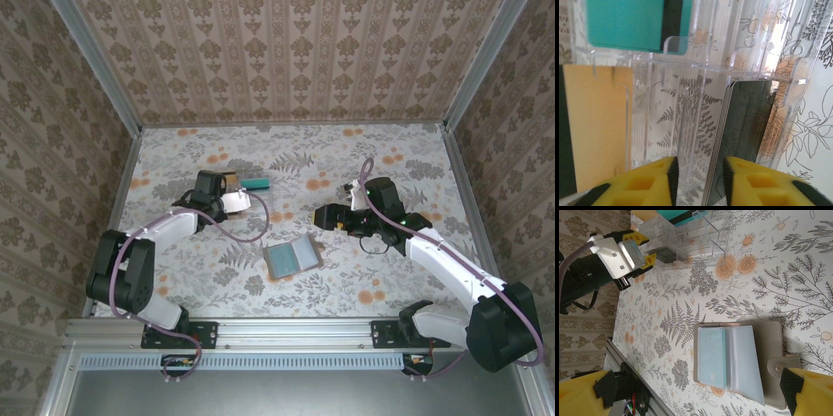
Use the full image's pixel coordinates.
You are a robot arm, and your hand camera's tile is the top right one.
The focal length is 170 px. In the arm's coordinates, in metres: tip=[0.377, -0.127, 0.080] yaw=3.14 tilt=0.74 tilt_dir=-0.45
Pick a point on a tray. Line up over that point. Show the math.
Tray: pixel (681, 129)
Going straight down, the gripper lands at: (705, 161)
Error right in the picture ≈ -0.075 m
Error up in the picture ≈ -0.008 m (measured in the arm's xy plane; from this camera angle, the point appears above the landing spot)
Picture right, in the arm's axes = (cos(yaw), sin(yaw)) = (cos(3.14), sin(3.14)) = (-1.000, 0.002)
Picture up, in the arm's axes = (-sin(yaw), cos(yaw)) = (-0.002, -1.000)
Move = error right * picture right + error up * picture up = -0.075 * (-1.000, 0.002) + (-0.008) * (-0.002, -1.000) = (0.075, 0.008) m
Target = tip + move = (0.377, -0.127) + (0.075, 0.008) = (0.452, -0.119) m
Length of the move = sqrt(0.075^2 + 0.008^2) = 0.075 m
Lined up before moving (within 0.02 m)? 0.075 >= 0.02, so no
